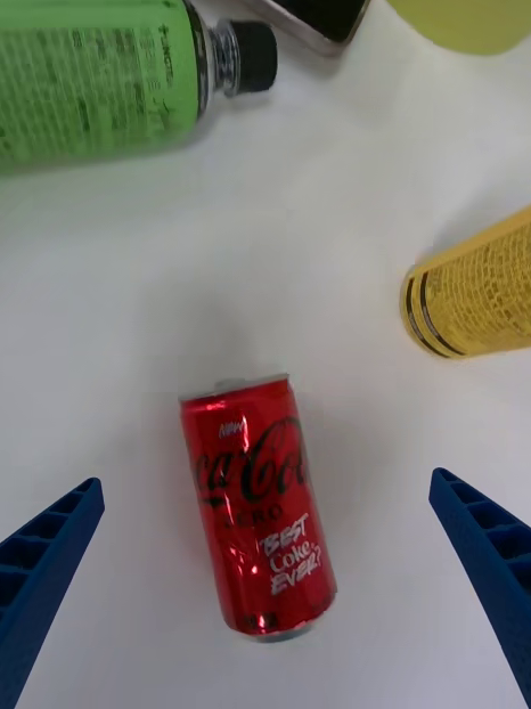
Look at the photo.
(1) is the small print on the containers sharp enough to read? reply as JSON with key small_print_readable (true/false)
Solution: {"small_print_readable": false}
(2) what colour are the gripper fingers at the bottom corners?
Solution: The gripper fingers are dark blue.
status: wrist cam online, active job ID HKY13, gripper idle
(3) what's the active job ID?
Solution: HKY13
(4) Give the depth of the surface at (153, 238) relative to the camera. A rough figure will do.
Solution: 0.23 m.
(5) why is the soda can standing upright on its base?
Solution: It isn't upright, the can is lying on its side.
